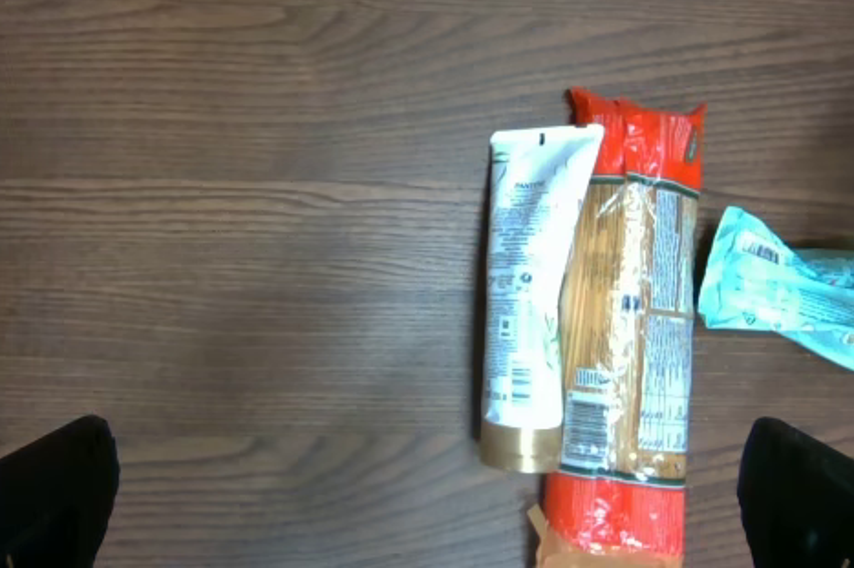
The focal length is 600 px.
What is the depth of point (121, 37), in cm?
39.1
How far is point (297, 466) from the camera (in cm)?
37.0
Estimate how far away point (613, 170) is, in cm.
36.9
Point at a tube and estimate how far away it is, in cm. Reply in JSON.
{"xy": [544, 157], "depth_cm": 37.3}
